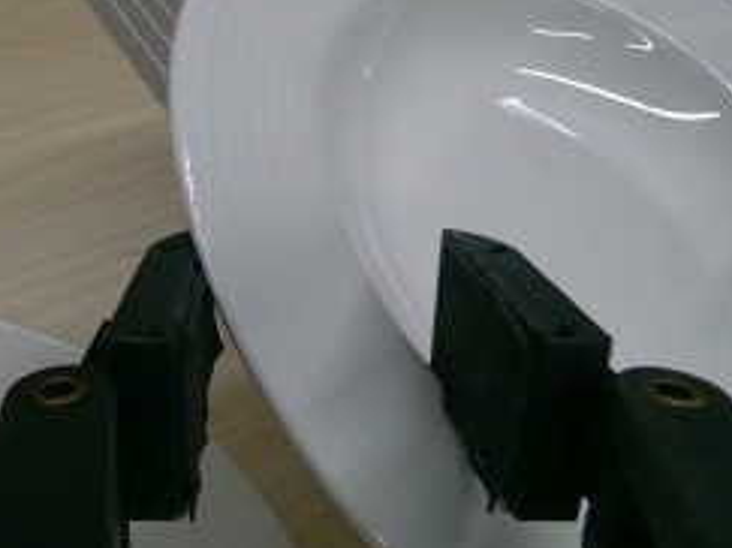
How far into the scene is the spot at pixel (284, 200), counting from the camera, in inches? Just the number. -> 3.9
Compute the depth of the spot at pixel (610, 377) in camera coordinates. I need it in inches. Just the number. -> 3.1
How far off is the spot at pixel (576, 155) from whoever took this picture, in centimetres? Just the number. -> 19.1
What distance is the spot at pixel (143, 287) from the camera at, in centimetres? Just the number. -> 8.3
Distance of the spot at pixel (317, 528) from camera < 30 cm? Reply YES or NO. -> YES
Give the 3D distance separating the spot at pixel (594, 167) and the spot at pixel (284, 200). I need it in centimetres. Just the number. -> 12.2
